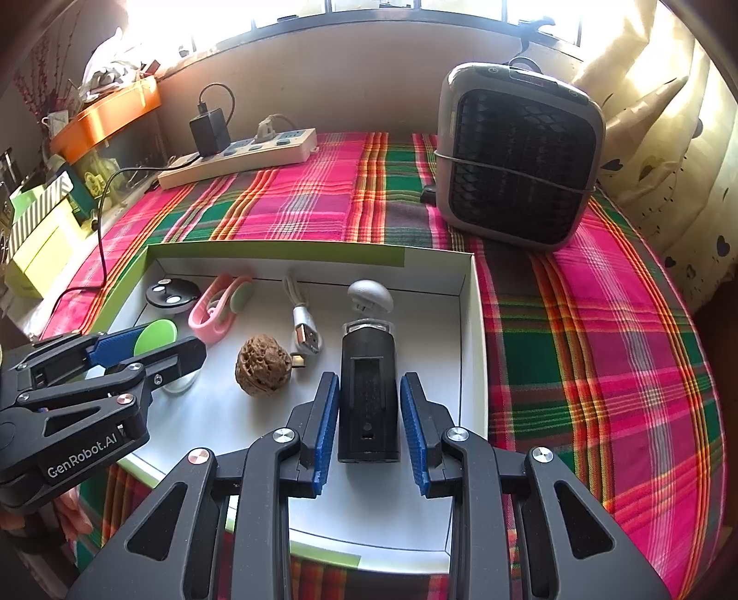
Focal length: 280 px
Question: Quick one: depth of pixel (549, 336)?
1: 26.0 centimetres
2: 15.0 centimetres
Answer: 2

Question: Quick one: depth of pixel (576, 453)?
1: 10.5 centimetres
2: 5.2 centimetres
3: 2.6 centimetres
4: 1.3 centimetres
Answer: 1

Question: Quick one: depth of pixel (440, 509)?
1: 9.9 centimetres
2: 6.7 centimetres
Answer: 1

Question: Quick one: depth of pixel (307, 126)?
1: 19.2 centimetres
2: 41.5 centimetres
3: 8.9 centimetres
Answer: 2

